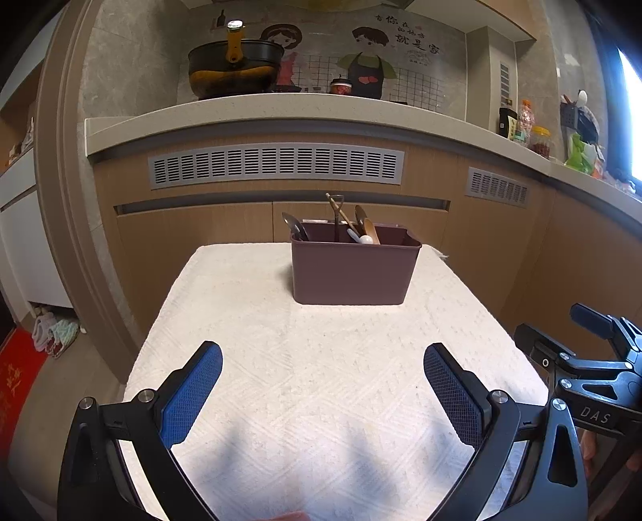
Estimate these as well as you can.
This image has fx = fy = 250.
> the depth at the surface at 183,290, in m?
0.376 metres
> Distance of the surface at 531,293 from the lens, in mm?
645 millimetres
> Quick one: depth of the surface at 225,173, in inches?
18.7 inches
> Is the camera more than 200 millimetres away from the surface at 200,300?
Yep
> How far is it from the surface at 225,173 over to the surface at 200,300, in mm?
284 millimetres
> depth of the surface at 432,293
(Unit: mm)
415 millimetres
